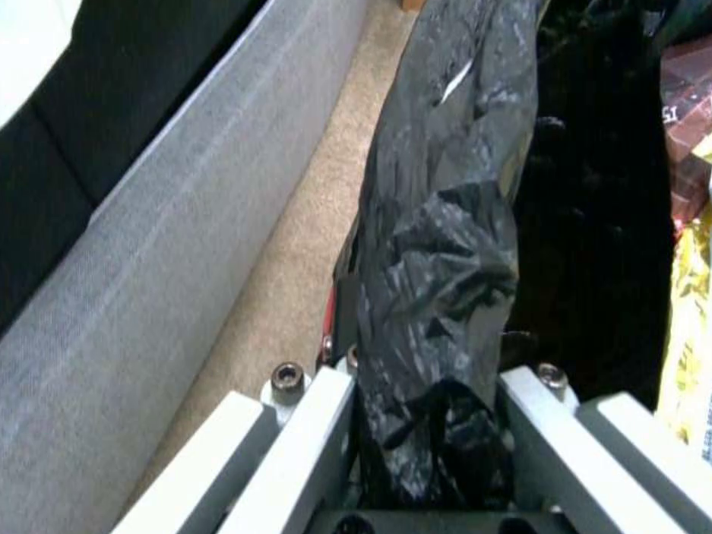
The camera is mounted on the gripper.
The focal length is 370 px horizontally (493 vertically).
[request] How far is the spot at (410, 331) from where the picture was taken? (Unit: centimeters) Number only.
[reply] 7.4
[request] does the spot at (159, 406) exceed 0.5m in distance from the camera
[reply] nope
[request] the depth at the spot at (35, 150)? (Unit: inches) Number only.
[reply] 8.6
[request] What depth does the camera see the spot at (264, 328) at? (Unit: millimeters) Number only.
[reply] 456
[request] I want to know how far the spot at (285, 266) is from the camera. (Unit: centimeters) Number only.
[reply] 49.8
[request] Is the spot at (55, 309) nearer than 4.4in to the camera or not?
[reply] nope
